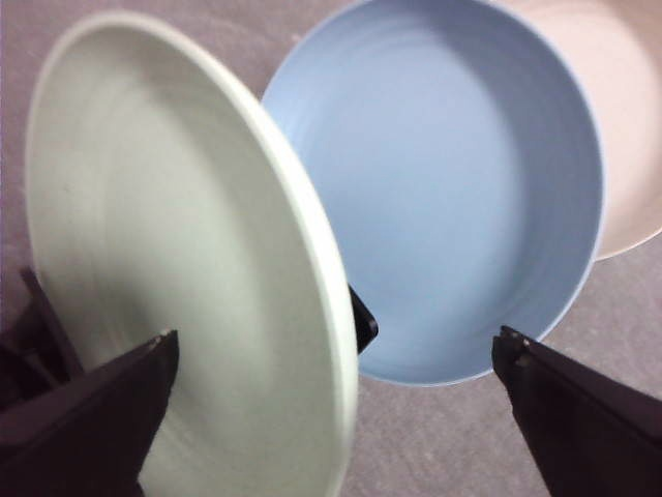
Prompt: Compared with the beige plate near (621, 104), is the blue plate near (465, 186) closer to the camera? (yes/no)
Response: yes

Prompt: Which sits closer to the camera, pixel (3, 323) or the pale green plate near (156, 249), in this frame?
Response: Closer: the pale green plate near (156, 249)

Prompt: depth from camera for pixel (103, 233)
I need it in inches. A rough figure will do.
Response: Maybe 9 in.

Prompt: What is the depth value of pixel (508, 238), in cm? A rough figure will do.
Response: Estimated at 23 cm.

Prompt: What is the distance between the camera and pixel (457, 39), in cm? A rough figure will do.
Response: Looks like 23 cm.

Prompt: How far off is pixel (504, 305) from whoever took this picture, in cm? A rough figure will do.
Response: 23 cm from the camera.

